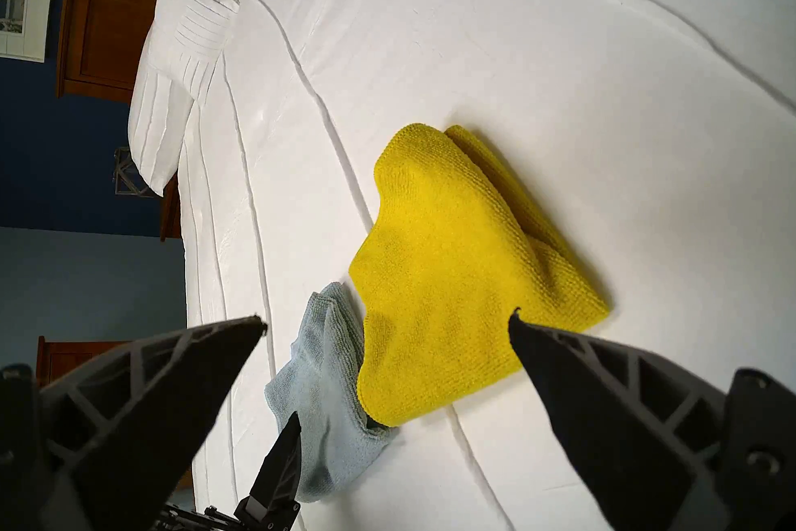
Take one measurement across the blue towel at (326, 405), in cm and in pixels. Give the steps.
Physical span: about 12.7 cm
Opposite edges: (301, 325), (351, 481)
Span in the image = sqrt((351 - 301)^2 + (481 - 325)^2) = 164 px
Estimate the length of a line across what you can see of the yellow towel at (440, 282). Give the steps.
Physical span: about 13.0 cm
Opposite edges: (374, 171), (498, 379)
Span in the image = sqrt((498 - 374)^2 + (379 - 171)^2) = 242 px
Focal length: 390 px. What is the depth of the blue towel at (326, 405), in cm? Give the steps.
Depth = focal length * physical span / span in the image = 390 * 12.7 / 164 = 30.2 cm
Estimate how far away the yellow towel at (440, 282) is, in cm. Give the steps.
Depth = focal length * physical span / span in the image = 390 * 13.0 / 242 = 21.0 cm
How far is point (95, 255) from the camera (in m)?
2.378
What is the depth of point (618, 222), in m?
0.161
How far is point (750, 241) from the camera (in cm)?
11.9
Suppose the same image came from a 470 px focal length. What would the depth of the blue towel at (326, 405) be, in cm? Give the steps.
Depth = focal length * physical span / span in the image = 470 * 12.7 / 164 = 36.4 cm
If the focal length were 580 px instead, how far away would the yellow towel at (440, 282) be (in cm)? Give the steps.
Depth = focal length * physical span / span in the image = 580 * 13.0 / 242 = 31.2 cm
